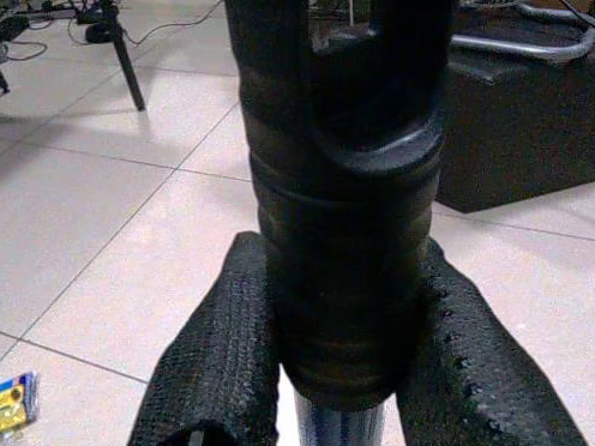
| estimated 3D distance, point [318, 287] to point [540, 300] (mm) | 891 |
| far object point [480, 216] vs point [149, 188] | point [149, 188] |
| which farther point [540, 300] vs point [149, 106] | point [149, 106] |
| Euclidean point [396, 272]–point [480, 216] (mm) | 1006 |
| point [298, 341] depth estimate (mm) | 77 |
